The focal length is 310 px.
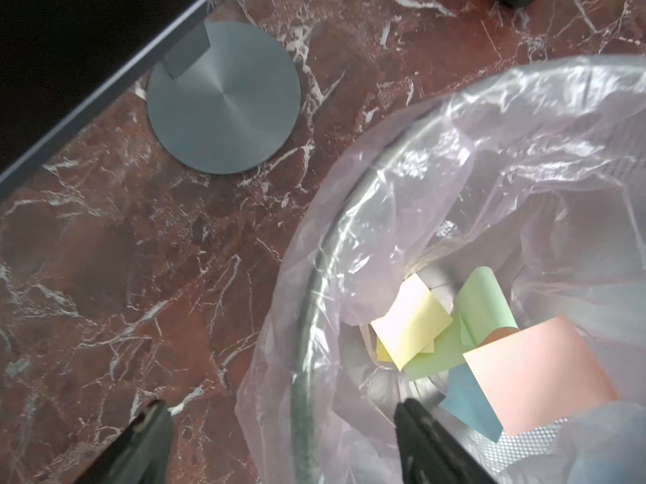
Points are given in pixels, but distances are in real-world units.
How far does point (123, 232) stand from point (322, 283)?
352 mm

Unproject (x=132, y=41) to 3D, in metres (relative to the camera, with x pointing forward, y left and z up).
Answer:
(0.184, 0.126, 0.124)

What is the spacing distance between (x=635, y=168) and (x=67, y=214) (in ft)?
1.653

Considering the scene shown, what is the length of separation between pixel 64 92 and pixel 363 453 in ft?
0.816

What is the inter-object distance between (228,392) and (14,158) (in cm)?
28.9

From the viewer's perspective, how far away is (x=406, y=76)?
0.427m

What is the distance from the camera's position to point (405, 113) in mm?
123

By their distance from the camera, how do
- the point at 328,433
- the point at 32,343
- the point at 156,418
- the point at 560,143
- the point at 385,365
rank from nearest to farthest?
the point at 156,418 < the point at 328,433 < the point at 560,143 < the point at 385,365 < the point at 32,343

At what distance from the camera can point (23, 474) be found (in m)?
0.304

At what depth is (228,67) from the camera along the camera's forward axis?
38.4 centimetres

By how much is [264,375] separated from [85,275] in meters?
0.353

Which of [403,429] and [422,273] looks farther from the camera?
[422,273]

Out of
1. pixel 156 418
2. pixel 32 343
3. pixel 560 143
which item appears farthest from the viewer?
pixel 32 343

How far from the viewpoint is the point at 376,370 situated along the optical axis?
30.5 centimetres

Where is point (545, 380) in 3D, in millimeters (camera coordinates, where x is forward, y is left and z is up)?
(228, -147, -87)

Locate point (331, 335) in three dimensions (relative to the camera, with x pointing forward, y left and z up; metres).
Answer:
(0.108, -0.002, -0.030)

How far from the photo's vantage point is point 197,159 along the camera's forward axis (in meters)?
0.366

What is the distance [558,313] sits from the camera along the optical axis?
0.233 metres

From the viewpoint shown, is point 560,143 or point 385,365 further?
point 385,365

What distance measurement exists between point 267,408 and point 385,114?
38.7 centimetres

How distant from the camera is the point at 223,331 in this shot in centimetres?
35.3

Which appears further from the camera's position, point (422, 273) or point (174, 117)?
point (174, 117)

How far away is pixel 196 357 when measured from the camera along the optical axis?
0.345 m
